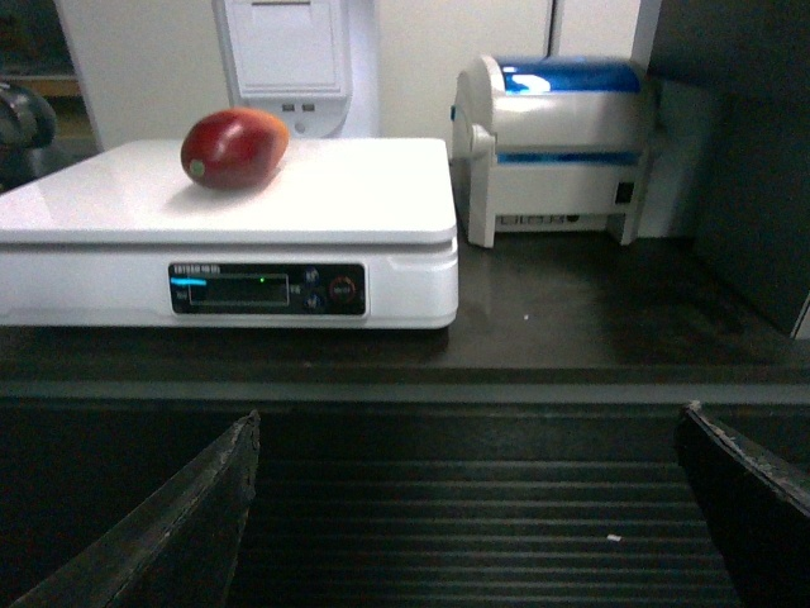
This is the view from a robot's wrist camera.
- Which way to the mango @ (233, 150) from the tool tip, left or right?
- left
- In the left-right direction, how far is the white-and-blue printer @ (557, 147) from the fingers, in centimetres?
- right by 11.5 cm
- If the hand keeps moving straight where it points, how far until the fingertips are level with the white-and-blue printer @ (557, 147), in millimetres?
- 408 mm
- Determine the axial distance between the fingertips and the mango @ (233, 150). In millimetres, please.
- 293 mm
